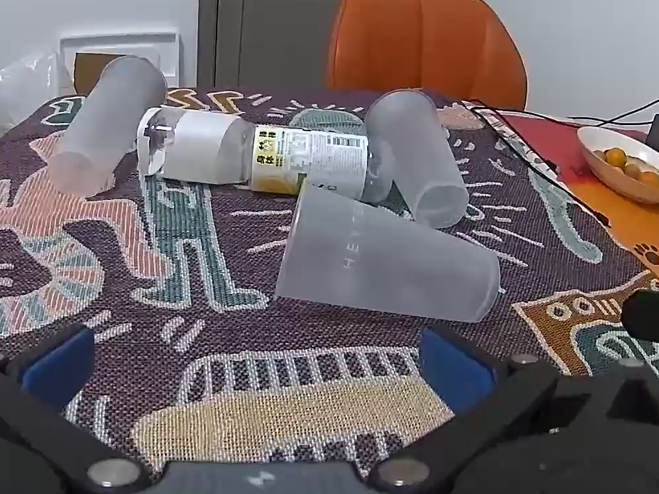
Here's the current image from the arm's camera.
Prompt: The bottle @ 185,144 less wide than 0.093 metres?
Response: yes

Prompt: Check the length of the bottle @ 185,144.
Response: 0.232 metres

Prompt: The bottle @ 185,144 is how far from the camera?
Response: 0.440 metres

